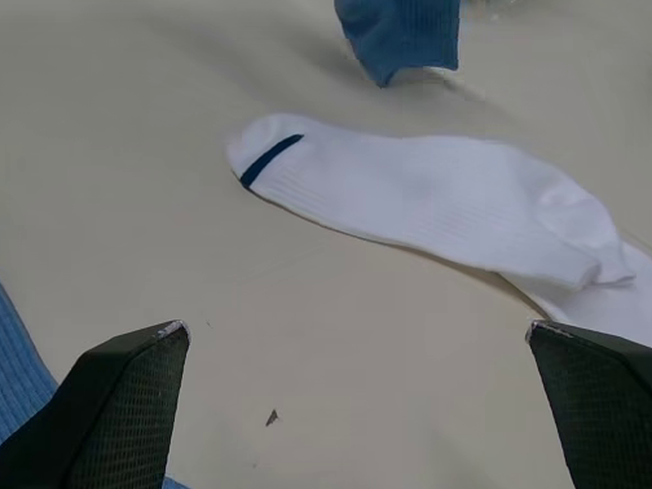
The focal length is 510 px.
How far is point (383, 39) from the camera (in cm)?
32.3
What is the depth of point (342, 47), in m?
0.363
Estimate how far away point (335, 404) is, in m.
0.193
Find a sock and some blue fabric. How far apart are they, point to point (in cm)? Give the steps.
Sock: pixel (479, 203), depth ≈ 24.6 cm
Blue fabric: pixel (399, 21), depth ≈ 31.4 cm
Offset in the image plane ≈ 12.9 cm
Depth offset = 31.4 - 24.6 = 6.8 cm
Total distance = √(offset in the image plane² + depth offset²) = √(12.9² + 6.8²) = 14.6 cm
